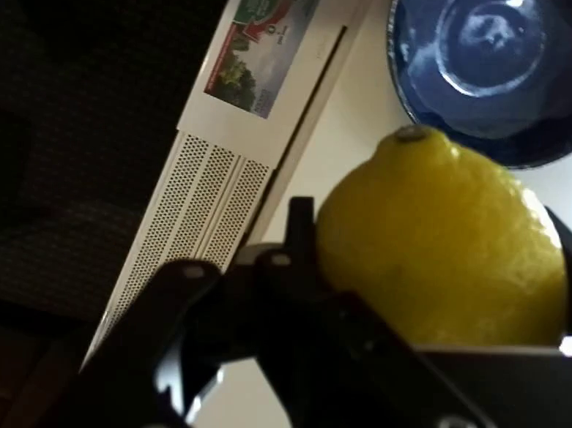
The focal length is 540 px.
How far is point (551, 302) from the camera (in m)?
0.12
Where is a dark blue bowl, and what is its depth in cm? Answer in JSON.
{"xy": [521, 12], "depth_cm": 43.1}
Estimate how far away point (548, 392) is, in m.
0.09
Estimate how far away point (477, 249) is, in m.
0.12
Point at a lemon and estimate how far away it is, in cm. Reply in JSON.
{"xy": [439, 238], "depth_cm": 12.1}
